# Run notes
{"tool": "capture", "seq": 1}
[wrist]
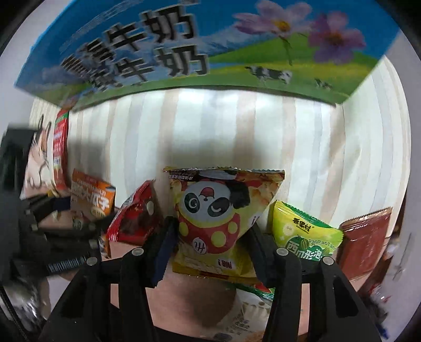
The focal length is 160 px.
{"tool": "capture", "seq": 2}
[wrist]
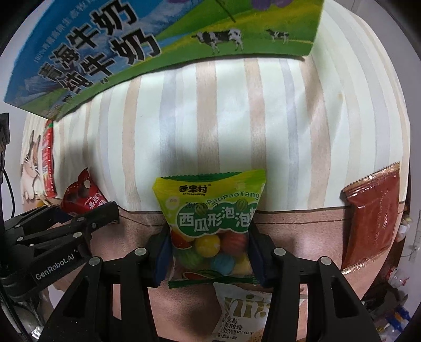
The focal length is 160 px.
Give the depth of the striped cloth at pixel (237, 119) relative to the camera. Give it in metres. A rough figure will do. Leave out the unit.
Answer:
0.12
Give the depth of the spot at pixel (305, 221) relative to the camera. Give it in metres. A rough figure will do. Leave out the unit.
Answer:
0.12
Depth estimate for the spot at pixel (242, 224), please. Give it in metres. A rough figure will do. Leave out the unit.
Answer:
0.10
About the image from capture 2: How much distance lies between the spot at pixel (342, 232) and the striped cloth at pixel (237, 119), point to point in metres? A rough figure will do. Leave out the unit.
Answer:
0.14
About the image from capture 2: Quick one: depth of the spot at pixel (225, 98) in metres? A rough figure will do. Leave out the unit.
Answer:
0.13
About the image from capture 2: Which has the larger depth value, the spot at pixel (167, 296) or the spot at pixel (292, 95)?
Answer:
spot at pixel (167, 296)
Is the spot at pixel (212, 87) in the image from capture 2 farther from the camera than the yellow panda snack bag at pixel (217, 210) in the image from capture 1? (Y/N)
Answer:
Y
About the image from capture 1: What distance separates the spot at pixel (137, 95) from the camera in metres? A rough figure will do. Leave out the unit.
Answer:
0.16
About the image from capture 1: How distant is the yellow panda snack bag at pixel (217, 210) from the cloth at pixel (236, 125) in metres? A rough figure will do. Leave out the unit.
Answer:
0.08
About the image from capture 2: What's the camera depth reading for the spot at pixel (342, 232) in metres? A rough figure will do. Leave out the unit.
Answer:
0.11
